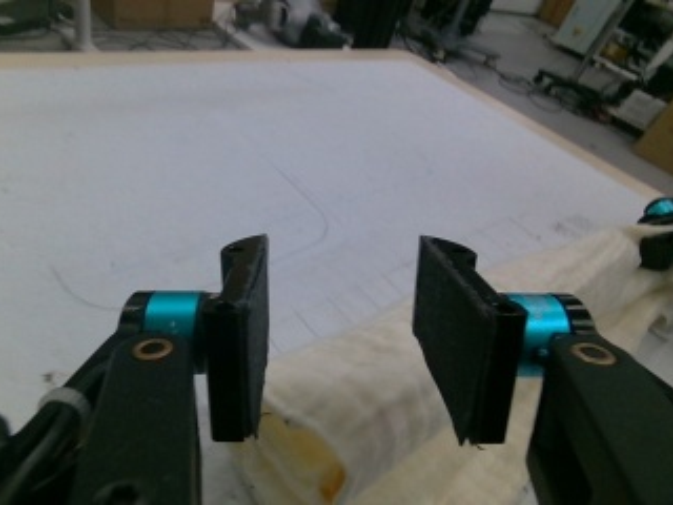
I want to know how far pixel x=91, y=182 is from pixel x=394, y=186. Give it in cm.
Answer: roughly 19 cm
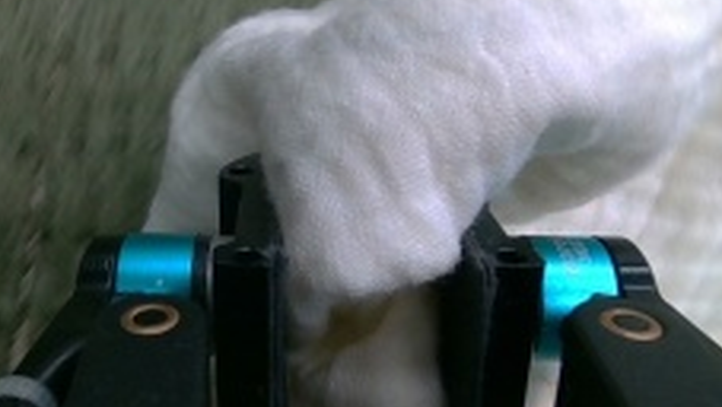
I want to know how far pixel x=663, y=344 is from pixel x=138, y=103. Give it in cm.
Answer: roughly 13 cm
